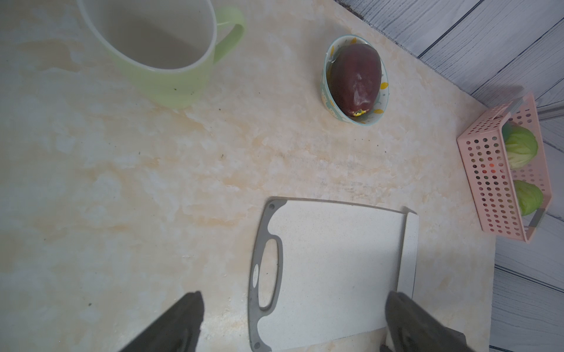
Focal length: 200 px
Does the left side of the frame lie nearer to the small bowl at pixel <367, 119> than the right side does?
No.
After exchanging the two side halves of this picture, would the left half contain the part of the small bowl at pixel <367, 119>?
Yes.
